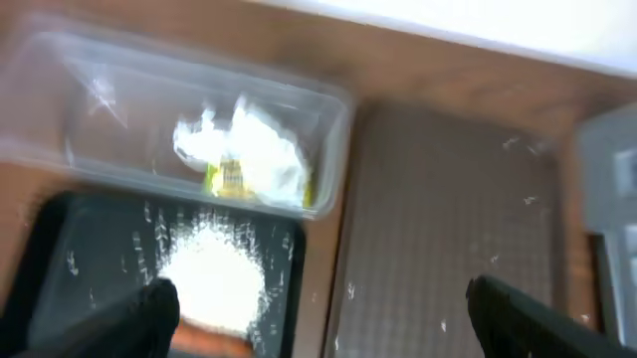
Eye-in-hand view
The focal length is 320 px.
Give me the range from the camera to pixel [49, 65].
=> 0.394 m.
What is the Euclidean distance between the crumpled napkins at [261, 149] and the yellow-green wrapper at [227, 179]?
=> 0.051 m.
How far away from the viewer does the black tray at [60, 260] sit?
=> 0.340 m.
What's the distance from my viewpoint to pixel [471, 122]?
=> 0.466 m.
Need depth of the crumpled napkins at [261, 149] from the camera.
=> 0.367 m.
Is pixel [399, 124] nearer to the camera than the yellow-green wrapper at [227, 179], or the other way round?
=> The yellow-green wrapper at [227, 179].
